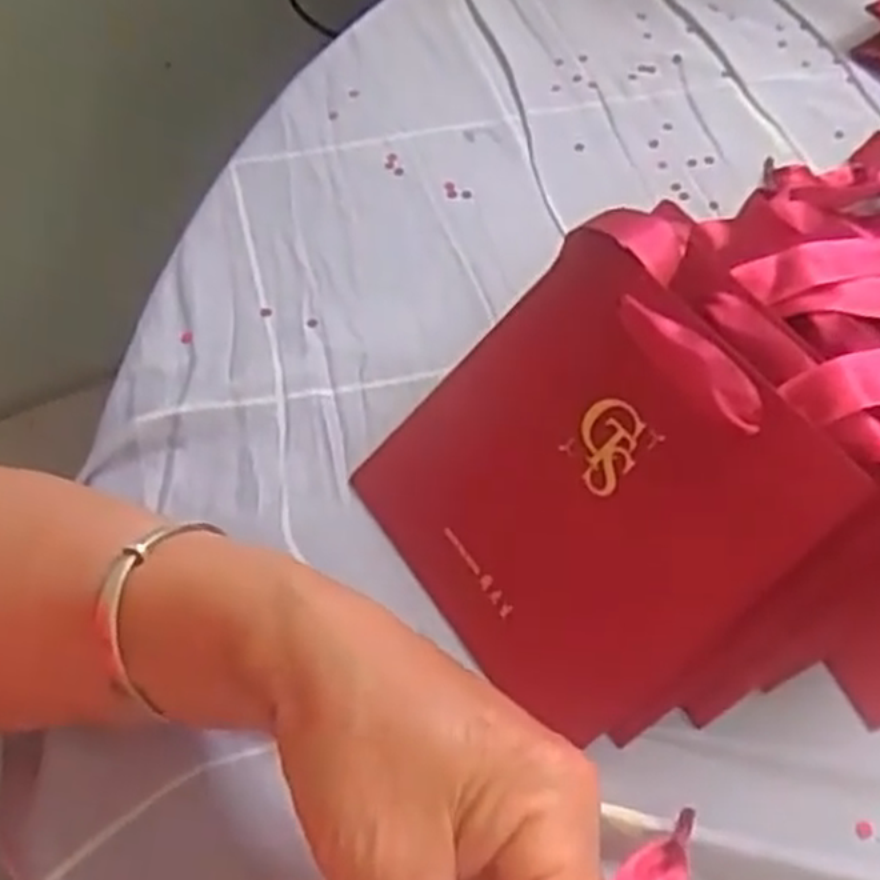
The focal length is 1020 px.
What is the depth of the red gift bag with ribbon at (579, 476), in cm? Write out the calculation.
Edge pixels: (683, 215), (390, 538)
Physical span ≈ 15.0 cm
Span in the image = sqrt((683 - 390)^2 + (538 - 215)^2) = 436 px
Distance = focal length * physical span / span in the image = 1020 * 15.0 / 436 = 35.1 cm
